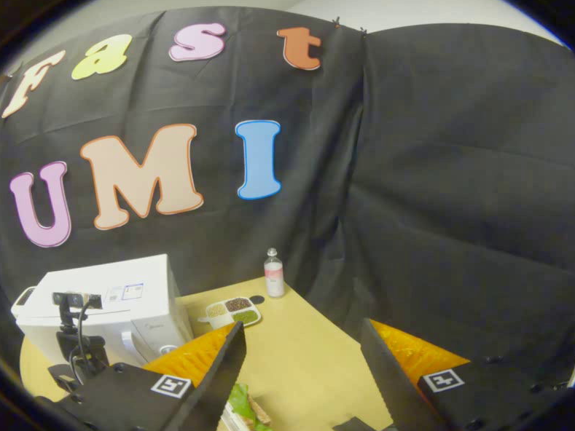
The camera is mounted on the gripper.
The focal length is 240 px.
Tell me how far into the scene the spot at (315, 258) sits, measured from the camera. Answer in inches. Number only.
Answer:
41.2
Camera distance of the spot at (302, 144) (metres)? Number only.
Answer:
0.832
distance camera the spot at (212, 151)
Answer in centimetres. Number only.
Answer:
68.3
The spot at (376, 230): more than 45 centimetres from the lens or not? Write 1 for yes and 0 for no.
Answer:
1
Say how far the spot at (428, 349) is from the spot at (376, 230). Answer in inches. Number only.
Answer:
34.6
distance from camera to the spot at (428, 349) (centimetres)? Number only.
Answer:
8.5
